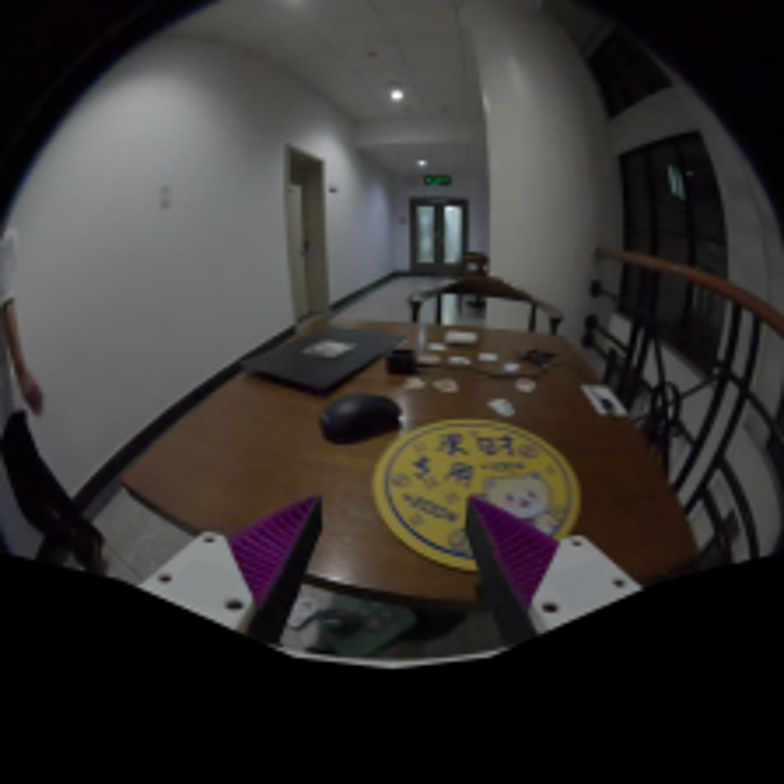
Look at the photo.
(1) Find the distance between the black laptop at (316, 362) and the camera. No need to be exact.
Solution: It's about 22 inches away.
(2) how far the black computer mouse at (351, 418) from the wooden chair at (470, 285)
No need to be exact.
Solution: Somewhere around 48 inches.
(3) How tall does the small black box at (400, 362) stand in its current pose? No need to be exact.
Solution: Its top is 1 inch up.
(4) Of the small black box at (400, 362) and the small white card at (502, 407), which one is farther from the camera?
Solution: The small black box is the more distant one.
